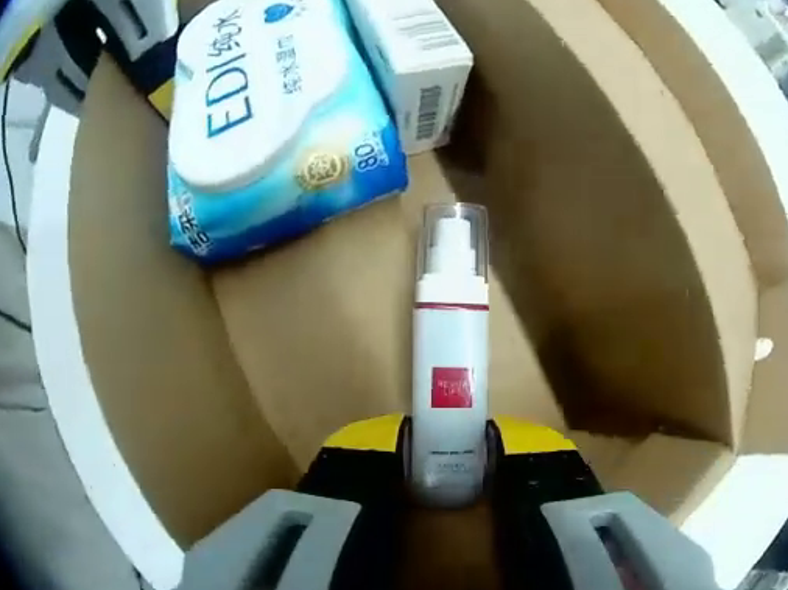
Which side of the white pump bottle at [446, 343] is the midpoint between the wipes pack at [267, 109] and the white pump bottle at [446, 343], right or left? Answer: Left.
If the screen darkens row by row starting at the top, which of the wipes pack at [267, 109] or the white pump bottle at [446, 343] goes dark first? Answer: The wipes pack.
After rotating the photo 90 degrees clockwise, is the white pump bottle at [446, 343] lower or higher than the wipes pack at [267, 109]? Answer: Lower.
